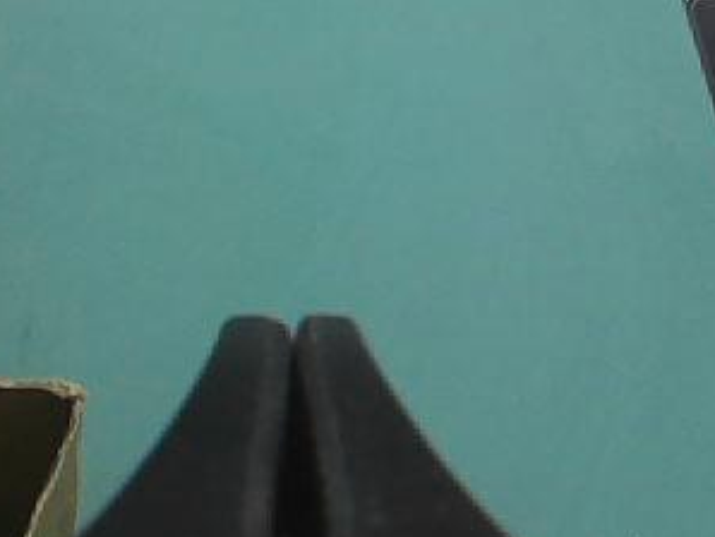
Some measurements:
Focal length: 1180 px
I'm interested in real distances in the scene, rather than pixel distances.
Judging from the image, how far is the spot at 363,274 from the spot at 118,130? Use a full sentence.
The distance separating the spot at 363,274 and the spot at 118,130 is roughly 11.9 cm.

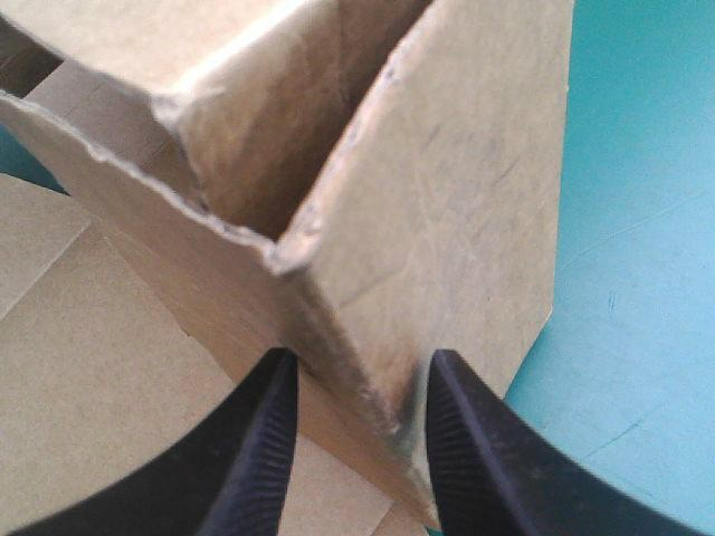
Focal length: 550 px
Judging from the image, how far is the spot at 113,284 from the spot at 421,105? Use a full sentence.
The distance separating the spot at 113,284 and the spot at 421,105 is roughly 30.3 cm.

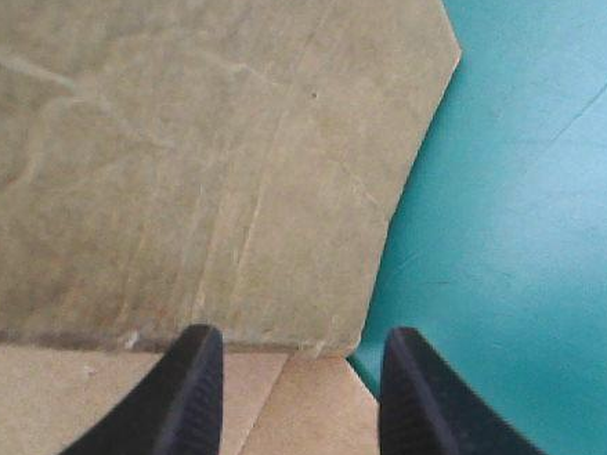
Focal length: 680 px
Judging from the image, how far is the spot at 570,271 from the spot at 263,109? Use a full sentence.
The distance separating the spot at 570,271 and the spot at 263,109 is roughly 11.7 cm.

